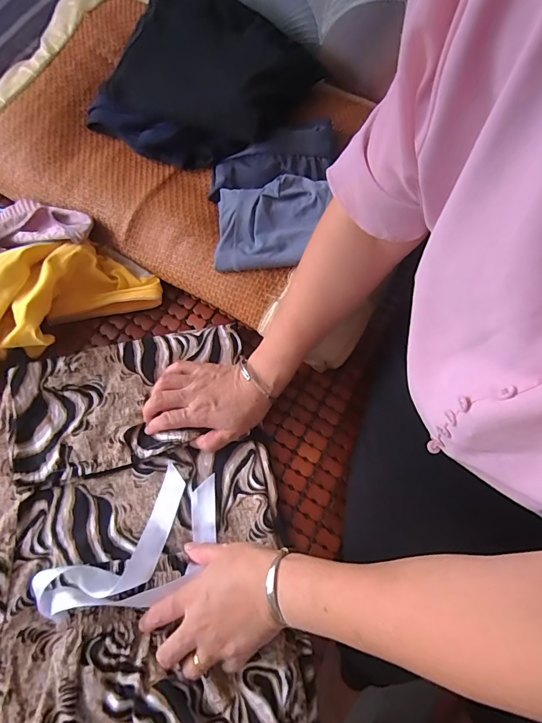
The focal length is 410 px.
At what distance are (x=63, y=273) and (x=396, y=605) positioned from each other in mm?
479

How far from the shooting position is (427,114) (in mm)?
235

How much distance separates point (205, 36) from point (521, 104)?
0.479 m

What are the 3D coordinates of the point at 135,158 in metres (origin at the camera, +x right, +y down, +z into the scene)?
(-0.184, -0.276, 0.545)

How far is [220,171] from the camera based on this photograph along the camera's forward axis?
19.87 inches

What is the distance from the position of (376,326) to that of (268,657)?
0.379 metres

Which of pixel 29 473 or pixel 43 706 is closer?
pixel 43 706

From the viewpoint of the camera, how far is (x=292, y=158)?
1.618 feet

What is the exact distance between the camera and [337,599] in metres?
0.297

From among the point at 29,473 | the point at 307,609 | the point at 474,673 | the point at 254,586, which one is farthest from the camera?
the point at 29,473

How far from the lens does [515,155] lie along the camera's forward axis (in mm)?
201

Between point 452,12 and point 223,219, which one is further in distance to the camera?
point 223,219

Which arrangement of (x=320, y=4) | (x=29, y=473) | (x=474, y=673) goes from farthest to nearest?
(x=320, y=4) → (x=29, y=473) → (x=474, y=673)

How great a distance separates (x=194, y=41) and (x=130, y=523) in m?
0.582

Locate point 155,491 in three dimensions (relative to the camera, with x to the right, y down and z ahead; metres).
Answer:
(-0.127, 0.141, 0.451)

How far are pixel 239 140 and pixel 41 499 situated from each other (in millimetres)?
490

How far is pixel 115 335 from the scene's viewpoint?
1.719ft

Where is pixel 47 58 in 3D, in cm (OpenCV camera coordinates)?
(-31.3, -42.3, 55.6)

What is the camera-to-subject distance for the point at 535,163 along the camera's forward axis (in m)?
0.194

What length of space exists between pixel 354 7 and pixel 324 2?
45mm

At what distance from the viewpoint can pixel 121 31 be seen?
0.569 metres

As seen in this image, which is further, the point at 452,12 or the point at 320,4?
the point at 320,4

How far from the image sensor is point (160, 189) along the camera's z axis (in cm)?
52.1
